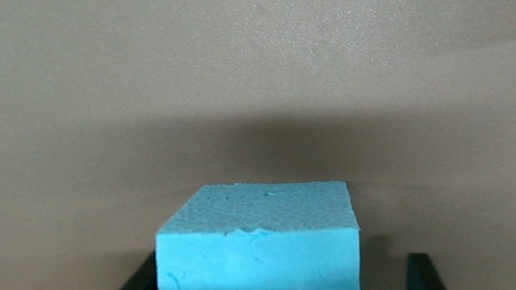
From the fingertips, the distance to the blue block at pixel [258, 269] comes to 49 mm.
